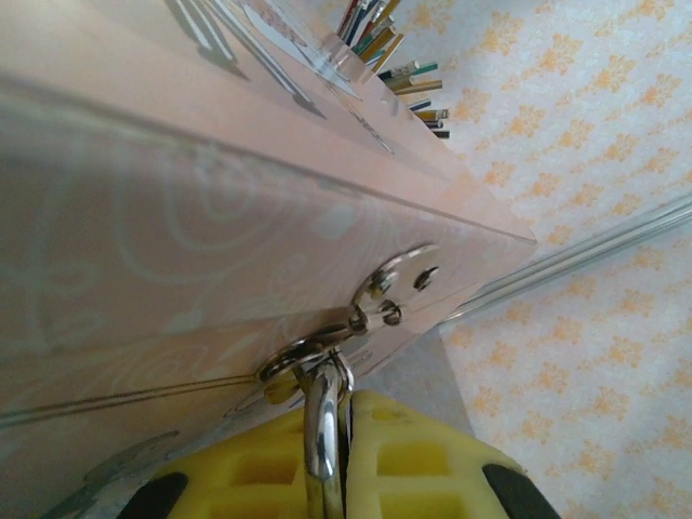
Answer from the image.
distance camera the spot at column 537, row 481 about 68.3 centimeters
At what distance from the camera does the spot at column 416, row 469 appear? about 7.3 centimeters
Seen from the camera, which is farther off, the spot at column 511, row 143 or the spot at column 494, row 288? the spot at column 494, row 288
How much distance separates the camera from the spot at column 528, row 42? about 53.3 centimeters
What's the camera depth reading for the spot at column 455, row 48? about 52.4 centimeters
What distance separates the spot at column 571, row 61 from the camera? about 55.8 centimeters
